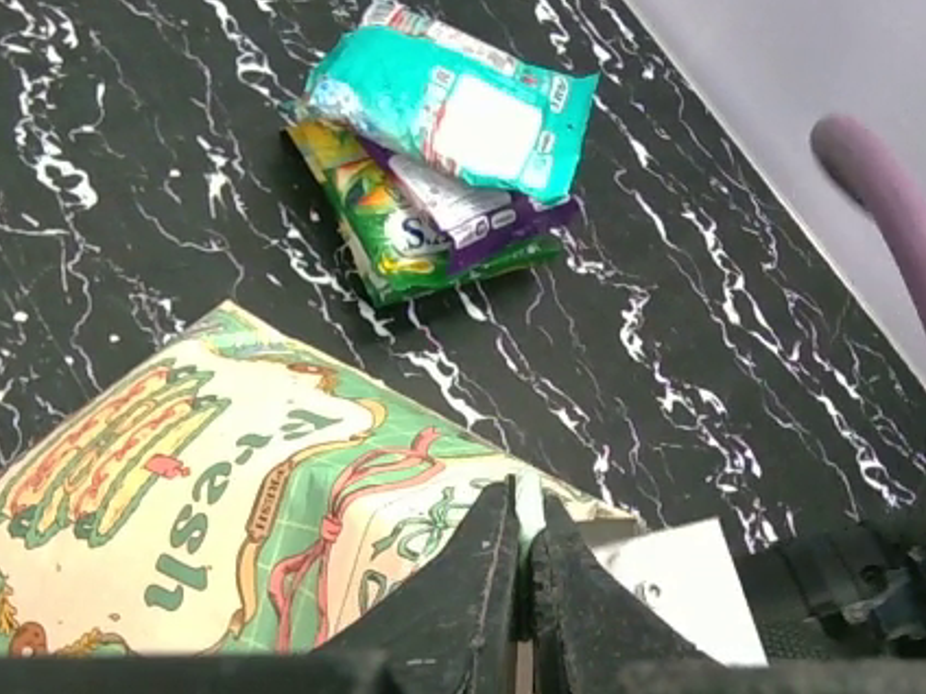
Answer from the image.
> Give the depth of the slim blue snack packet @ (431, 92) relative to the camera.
The slim blue snack packet @ (431, 92) appears at a camera distance of 50.9 centimetres.
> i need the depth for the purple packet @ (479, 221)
The camera sees the purple packet @ (479, 221) at a depth of 52.6 centimetres.
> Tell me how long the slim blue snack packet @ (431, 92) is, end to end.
The longest side of the slim blue snack packet @ (431, 92) is approximately 16.1 centimetres.
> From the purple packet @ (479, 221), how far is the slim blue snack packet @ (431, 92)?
The actual distance between the purple packet @ (479, 221) and the slim blue snack packet @ (431, 92) is close to 8.0 centimetres.
